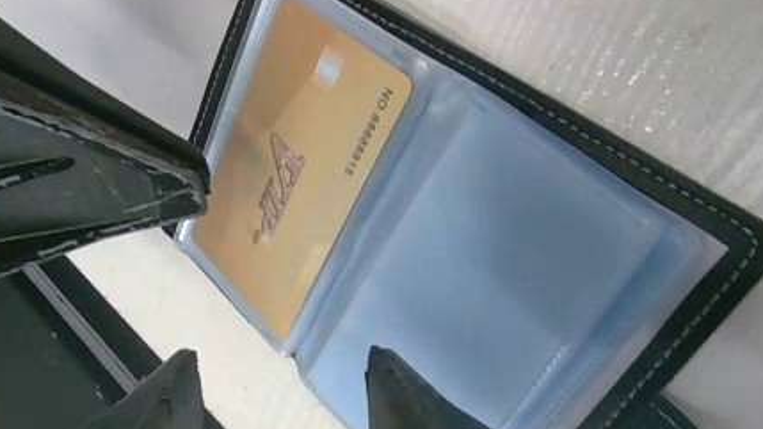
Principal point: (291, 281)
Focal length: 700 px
Suppose the camera sits at the origin with axes x right, y down, z forward. Where, in millimetres, is the tan credit card? (8, -48, 188)
